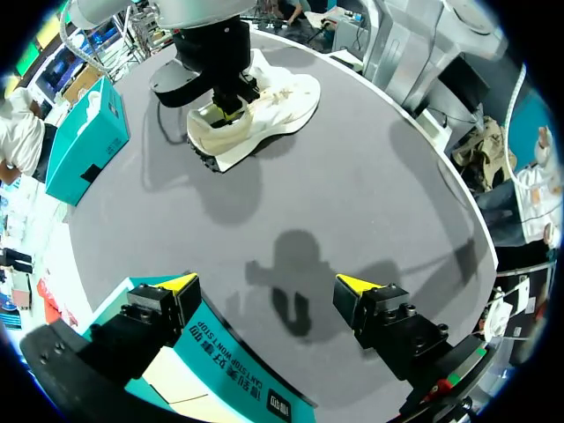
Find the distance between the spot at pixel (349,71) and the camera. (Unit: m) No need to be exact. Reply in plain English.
The distance between the lens and the spot at pixel (349,71) is 0.41 m.

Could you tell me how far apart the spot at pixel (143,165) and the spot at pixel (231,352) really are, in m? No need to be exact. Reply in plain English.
The 3D distance between the spot at pixel (143,165) and the spot at pixel (231,352) comes to 0.41 m.

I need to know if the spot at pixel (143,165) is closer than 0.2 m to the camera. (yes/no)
no

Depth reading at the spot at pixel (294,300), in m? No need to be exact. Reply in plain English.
The distance from the camera to the spot at pixel (294,300) comes out to 0.27 m.

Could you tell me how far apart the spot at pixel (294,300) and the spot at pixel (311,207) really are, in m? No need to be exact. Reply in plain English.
The 3D distance between the spot at pixel (294,300) and the spot at pixel (311,207) comes to 0.15 m.

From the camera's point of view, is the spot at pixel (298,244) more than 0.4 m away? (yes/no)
no

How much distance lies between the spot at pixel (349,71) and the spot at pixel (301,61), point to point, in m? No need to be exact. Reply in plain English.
A straight line from the spot at pixel (349,71) to the spot at pixel (301,61) would be 0.15 m long.

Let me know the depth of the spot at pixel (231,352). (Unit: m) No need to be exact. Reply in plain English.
From the look of it, the spot at pixel (231,352) is 0.21 m from the camera.

